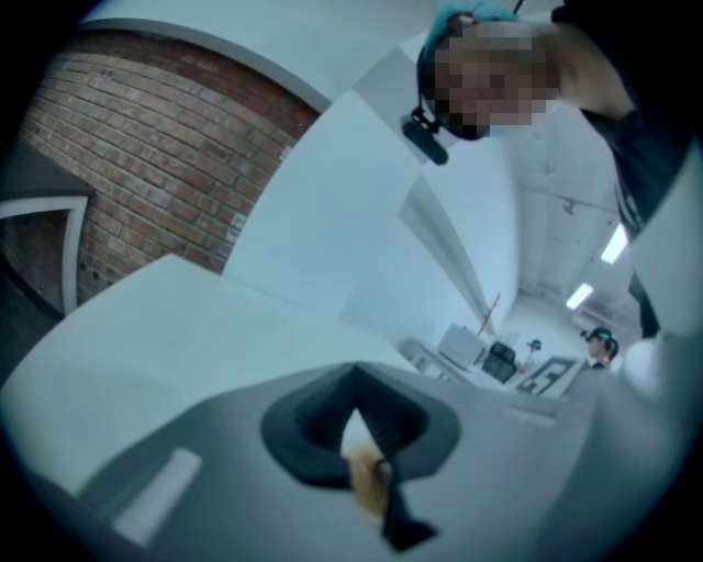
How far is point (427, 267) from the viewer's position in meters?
1.091

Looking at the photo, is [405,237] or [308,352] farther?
[405,237]

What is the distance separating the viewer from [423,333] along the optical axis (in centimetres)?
137.9

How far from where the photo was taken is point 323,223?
1.566 ft

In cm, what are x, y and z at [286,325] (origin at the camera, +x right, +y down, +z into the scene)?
(-15.8, 10.6, 37.4)

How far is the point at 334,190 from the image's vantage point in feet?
1.504

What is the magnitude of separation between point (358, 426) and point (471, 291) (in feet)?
6.567

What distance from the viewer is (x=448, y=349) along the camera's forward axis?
3.479 ft

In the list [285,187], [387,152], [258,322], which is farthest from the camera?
[387,152]

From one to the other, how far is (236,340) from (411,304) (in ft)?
3.577

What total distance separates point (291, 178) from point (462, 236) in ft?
3.373

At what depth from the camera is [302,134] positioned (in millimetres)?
496

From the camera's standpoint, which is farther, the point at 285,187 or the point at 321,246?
the point at 321,246

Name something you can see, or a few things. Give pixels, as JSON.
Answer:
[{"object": "brick wall", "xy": [142, 166]}]

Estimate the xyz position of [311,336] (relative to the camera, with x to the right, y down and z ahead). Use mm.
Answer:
(-103, 139, 399)

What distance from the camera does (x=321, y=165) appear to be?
0.415m

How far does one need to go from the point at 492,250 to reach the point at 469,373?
115.7cm

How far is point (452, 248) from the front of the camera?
1.106 m
